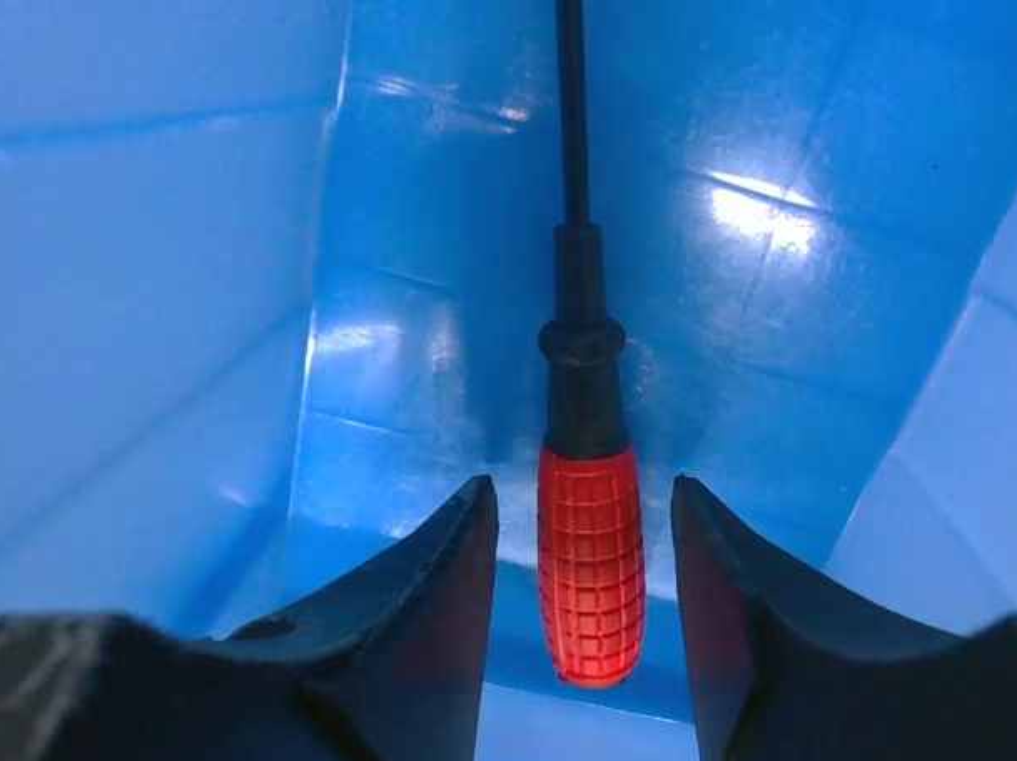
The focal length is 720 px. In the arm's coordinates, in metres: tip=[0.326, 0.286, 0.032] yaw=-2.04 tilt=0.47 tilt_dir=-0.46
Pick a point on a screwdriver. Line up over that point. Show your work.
Screwdriver: pixel (586, 559)
Spot straight below the gripper: (587, 493)
Gap right in the image: about 0.000 m
Gap up in the image: about -0.007 m
Image right, in the arm's axes = (cos(yaw), sin(yaw)) = (cos(-2.04), sin(-2.04)) = (-0.452, -0.892)
Image up, in the arm's axes = (-sin(yaw), cos(yaw)) = (0.892, -0.452)
Move = gap right * image right + gap up * image up = 0.000 * (-0.452, -0.892) + (-0.007) * (0.892, -0.452) = (-0.006, 0.003) m
Target = tip + move = (0.326, 0.286) + (-0.006, 0.003) = (0.320, 0.289) m
Distance to move = sqrt((-0.006)^2 + 0.003^2) = 0.007 m
Already lined up (within 0.02 m)? 0.007 < 0.02, so yes
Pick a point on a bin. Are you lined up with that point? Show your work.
Bin: pixel (102, 334)
Spot straight below the gripper: (587, 493)
Gap right in the image: about -0.059 m
Gap up in the image: about 0.050 m
Image right, in the arm's axes = (cos(yaw), sin(yaw)) = (cos(-2.04), sin(-2.04)) = (-0.452, -0.892)
Image up, in the arm's axes = (-sin(yaw), cos(yaw)) = (0.892, -0.452)
Move = gap right * image right + gap up * image up = -0.059 * (-0.452, -0.892) + 0.050 * (0.892, -0.452) = (0.071, 0.030) m
Target = tip + move = (0.326, 0.286) + (0.071, 0.030) = (0.397, 0.316) m
Distance to move = sqrt(0.071^2 + 0.030^2) = 0.077 m
Lined up (within 0.02 m)? 0.077 >= 0.02, so no
